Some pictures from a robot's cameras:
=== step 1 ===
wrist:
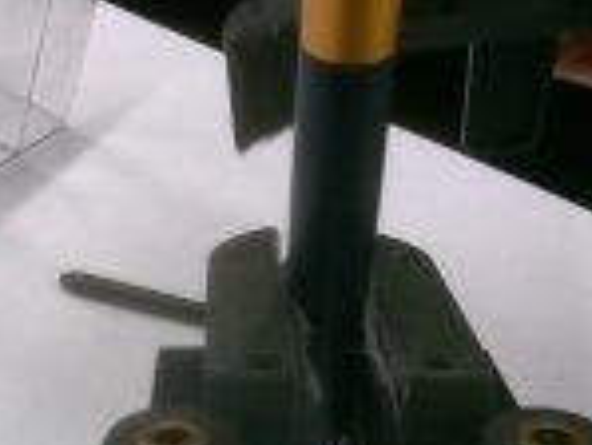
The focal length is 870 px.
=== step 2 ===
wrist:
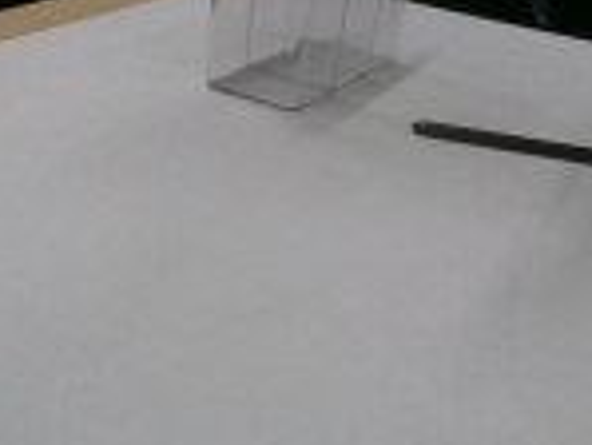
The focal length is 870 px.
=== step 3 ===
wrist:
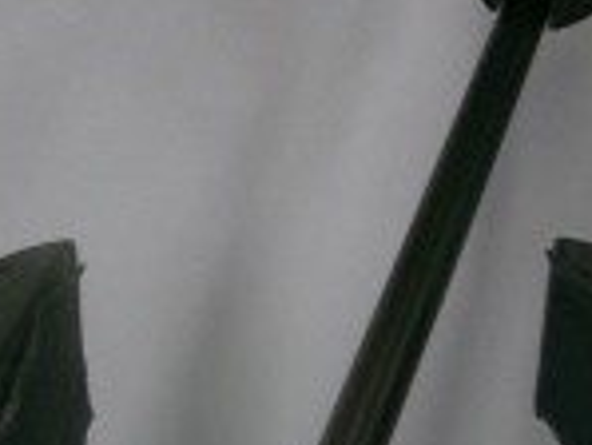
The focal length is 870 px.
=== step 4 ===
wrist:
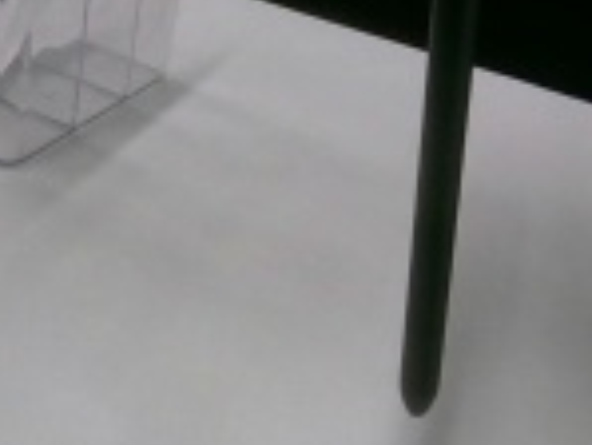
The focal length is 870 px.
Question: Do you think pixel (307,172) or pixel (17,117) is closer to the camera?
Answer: Pixel (17,117)

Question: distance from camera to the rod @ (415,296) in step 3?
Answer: Around 0.114 meters

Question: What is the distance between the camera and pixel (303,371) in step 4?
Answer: Around 0.262 meters

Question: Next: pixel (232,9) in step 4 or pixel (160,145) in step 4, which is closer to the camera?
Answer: Pixel (160,145) in step 4

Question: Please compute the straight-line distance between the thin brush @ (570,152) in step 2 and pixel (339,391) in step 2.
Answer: Around 0.234 meters

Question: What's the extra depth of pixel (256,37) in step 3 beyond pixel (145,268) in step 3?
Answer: Around 0.029 meters

